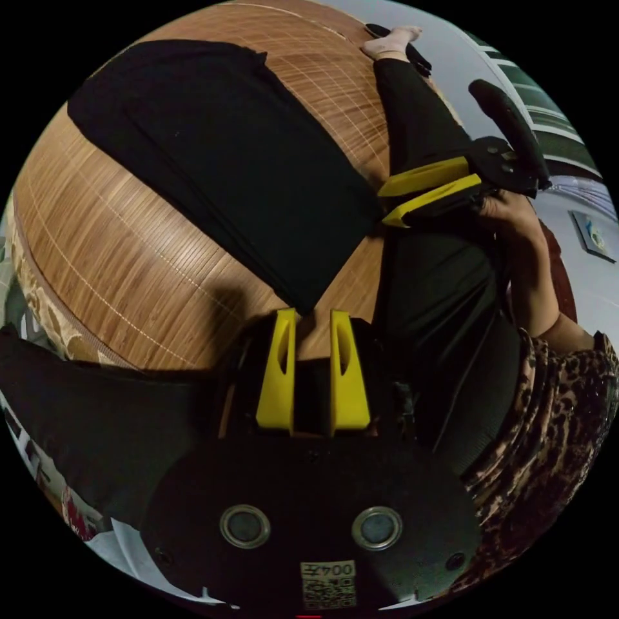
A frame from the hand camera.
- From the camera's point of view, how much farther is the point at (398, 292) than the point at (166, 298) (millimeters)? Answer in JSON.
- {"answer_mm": 144}
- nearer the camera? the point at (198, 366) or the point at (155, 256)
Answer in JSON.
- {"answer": "point at (155, 256)"}
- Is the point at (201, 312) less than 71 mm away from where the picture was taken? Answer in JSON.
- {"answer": false}
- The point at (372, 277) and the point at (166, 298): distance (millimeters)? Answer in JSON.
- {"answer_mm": 294}
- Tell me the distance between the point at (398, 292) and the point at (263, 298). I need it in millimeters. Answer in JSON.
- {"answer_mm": 223}
